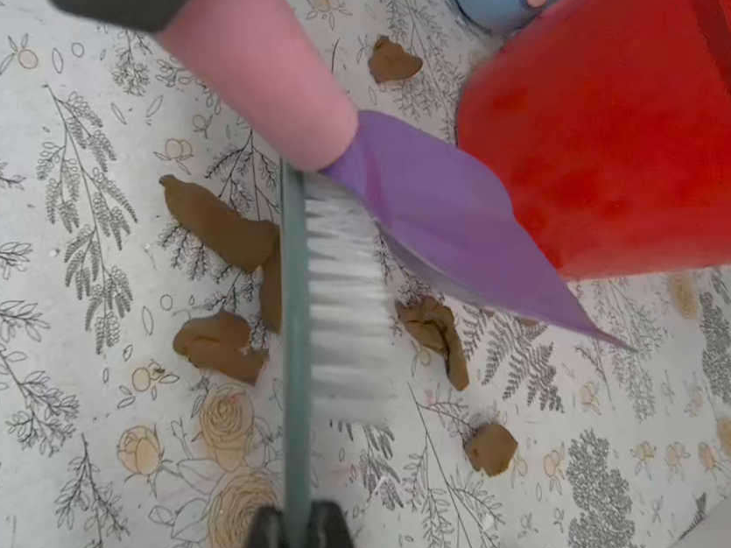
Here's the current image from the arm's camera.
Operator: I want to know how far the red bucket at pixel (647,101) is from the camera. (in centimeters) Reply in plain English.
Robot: The red bucket at pixel (647,101) lies at roughly 28.3 centimeters from the camera.
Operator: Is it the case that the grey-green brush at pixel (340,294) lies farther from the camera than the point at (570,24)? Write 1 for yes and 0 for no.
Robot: 0
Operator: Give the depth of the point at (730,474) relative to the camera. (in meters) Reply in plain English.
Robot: The point at (730,474) is at a depth of 0.509 meters.
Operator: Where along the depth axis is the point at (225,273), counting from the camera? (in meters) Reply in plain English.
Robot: In this image, the depth of the point at (225,273) is roughly 0.278 meters.
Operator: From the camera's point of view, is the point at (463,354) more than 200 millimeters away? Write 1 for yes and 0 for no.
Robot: 1
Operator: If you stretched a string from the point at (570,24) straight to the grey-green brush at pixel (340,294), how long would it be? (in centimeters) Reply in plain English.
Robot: The vector from the point at (570,24) to the grey-green brush at pixel (340,294) has a length of 26.7 centimeters.
